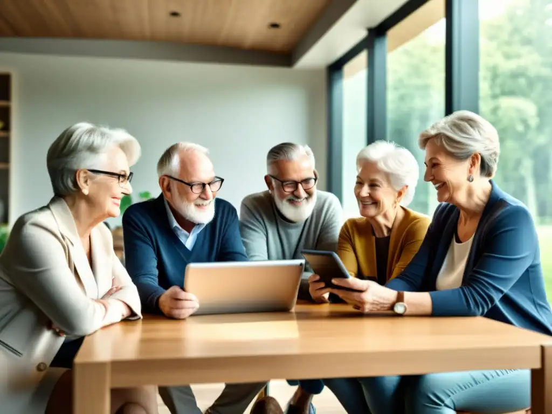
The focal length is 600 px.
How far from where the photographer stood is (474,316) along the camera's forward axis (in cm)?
177

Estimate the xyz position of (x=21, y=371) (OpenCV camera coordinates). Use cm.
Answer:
(-65, 42, 153)

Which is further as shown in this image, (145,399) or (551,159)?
(551,159)

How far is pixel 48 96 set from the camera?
21.0ft

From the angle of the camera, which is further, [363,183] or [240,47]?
[240,47]

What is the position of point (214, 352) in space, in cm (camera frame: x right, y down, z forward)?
(-14, 32, 131)

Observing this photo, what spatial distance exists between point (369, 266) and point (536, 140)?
4.37 ft

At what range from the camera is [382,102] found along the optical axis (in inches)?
201

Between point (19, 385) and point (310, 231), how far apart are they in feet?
4.58

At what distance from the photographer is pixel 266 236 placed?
2592 mm

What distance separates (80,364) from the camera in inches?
47.6

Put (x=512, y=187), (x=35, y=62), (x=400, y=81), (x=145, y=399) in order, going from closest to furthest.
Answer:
(x=145, y=399) < (x=512, y=187) < (x=400, y=81) < (x=35, y=62)

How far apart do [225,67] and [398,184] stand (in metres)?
4.81

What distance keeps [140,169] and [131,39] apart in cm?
142

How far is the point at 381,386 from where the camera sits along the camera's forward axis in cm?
175

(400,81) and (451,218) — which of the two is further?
(400,81)

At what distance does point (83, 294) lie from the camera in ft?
5.04

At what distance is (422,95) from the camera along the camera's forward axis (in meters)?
4.40

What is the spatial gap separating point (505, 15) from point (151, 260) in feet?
8.06

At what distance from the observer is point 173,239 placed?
7.08 ft

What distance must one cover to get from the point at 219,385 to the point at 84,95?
423 centimetres

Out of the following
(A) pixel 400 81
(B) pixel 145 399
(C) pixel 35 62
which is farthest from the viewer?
(C) pixel 35 62

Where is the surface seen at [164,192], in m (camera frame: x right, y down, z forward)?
(-0.42, -0.05, 2.25)
